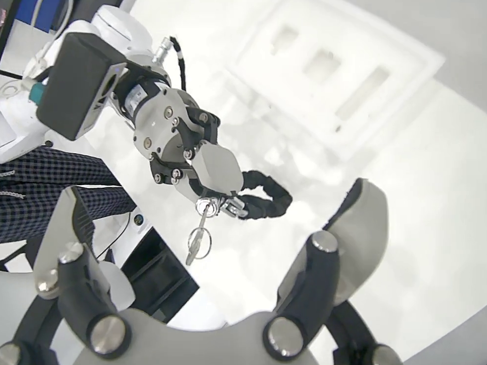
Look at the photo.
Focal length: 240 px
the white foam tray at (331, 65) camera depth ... 40.0 centimeters
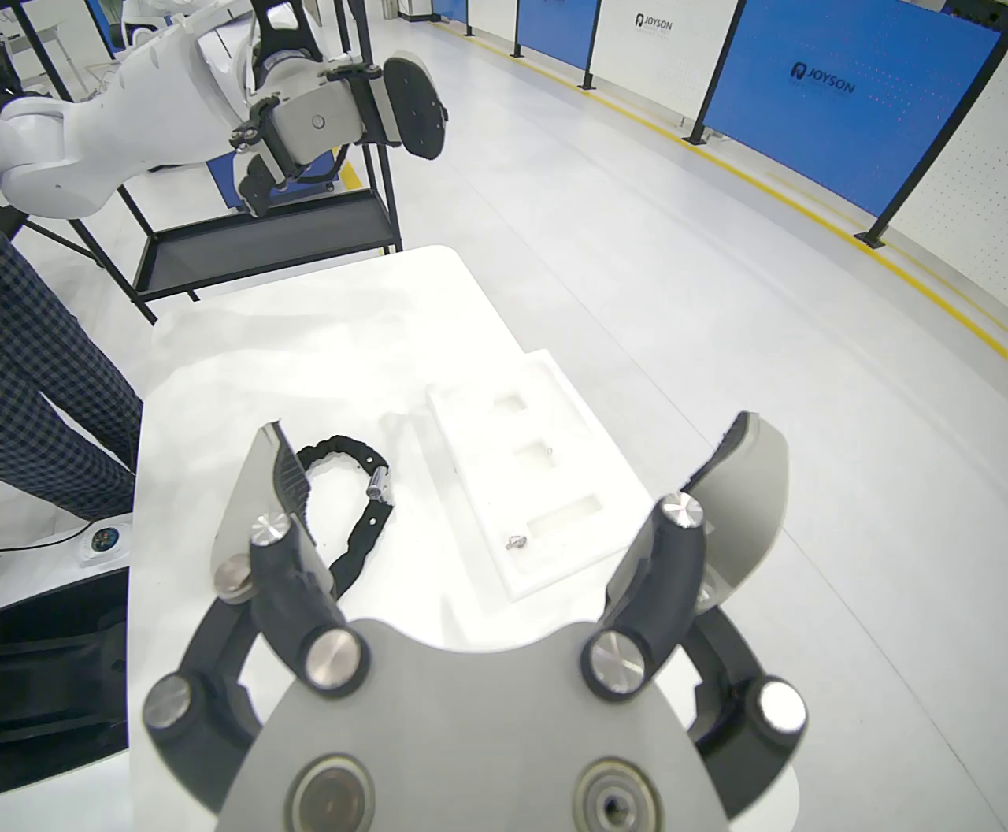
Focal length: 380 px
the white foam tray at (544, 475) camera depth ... 48.0 centimeters
